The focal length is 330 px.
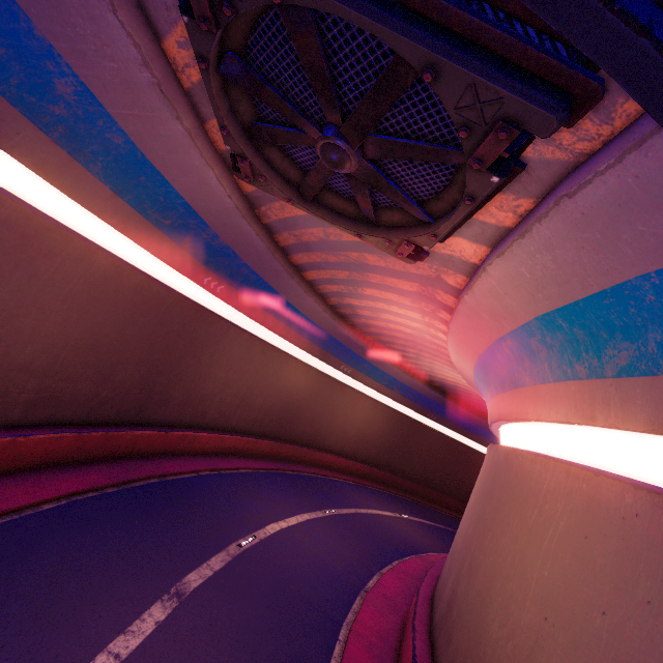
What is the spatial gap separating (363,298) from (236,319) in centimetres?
755

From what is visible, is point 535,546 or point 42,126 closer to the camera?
point 535,546

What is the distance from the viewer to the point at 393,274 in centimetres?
1320

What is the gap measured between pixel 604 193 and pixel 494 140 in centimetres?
167

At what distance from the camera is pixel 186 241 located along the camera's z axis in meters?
13.1

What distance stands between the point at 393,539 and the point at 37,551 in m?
18.8

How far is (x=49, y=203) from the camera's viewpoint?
928 centimetres

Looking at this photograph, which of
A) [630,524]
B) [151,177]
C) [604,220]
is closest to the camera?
[604,220]

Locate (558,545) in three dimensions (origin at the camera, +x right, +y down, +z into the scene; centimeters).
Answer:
(434, 408, 632)

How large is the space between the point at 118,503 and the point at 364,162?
13.6 meters

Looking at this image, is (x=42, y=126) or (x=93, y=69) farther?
(x=42, y=126)

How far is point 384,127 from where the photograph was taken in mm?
5891

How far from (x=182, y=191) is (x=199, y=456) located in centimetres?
1472

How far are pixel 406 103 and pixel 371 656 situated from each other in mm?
14502

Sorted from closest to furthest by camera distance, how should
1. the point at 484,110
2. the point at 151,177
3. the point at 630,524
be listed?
the point at 484,110, the point at 630,524, the point at 151,177

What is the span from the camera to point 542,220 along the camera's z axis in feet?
18.4

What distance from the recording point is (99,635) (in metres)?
7.21

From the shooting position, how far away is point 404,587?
15.4 meters

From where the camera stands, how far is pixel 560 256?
5805mm

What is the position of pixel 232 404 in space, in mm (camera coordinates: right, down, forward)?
(-6360, 4695, 21312)

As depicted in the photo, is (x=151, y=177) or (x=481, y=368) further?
(x=481, y=368)

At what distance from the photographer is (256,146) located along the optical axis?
25.8 ft

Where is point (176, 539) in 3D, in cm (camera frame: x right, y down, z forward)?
(-534, 717, 1144)
